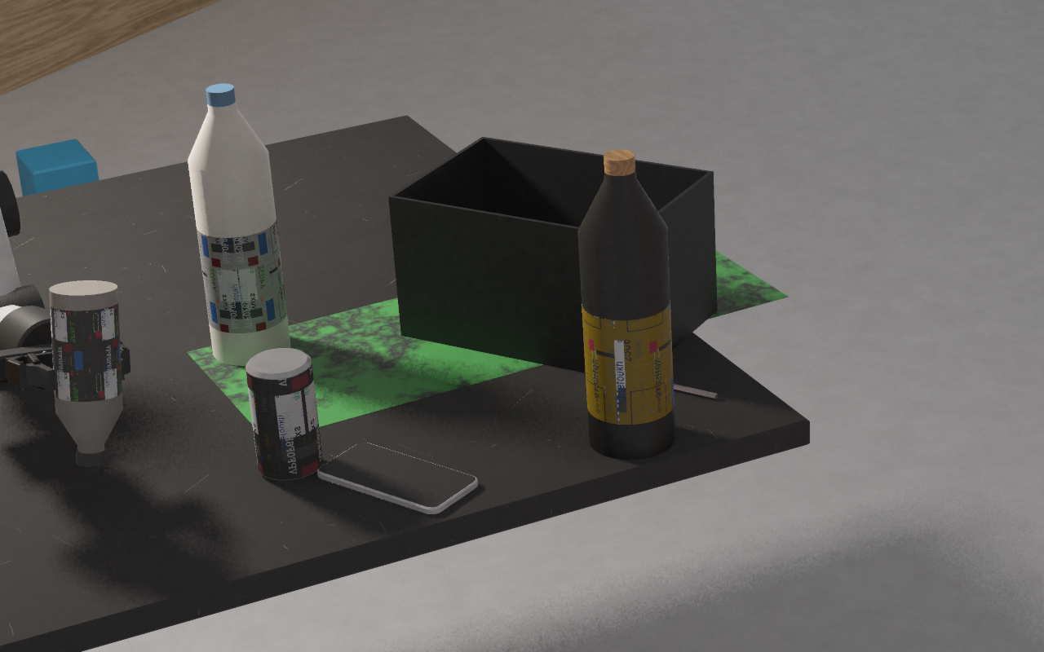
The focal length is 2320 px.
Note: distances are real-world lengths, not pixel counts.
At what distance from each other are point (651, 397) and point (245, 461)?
42.3cm

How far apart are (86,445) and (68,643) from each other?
8.79 inches

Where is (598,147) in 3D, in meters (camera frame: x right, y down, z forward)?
(0.186, -0.436, 5.675)

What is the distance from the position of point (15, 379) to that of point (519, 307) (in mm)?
564

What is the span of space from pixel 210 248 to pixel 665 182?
51.1 cm

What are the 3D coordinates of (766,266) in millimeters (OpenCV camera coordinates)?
(523, -128, 4972)

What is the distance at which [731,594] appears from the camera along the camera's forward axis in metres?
3.79

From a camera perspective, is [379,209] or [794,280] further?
[794,280]

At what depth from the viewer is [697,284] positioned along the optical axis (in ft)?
8.48

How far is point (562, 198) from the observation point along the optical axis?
8.809 ft

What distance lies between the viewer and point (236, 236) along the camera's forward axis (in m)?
2.52

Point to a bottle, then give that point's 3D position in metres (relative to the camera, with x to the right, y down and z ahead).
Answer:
(237,234), at (-0.308, -0.100, 2.519)

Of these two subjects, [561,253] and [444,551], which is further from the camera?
[444,551]

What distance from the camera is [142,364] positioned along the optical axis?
8.548 feet

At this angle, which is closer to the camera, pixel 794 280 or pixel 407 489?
pixel 407 489

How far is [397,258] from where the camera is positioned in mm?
2590

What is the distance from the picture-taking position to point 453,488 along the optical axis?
7.500 ft

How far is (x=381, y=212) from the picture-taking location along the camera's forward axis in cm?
297.3
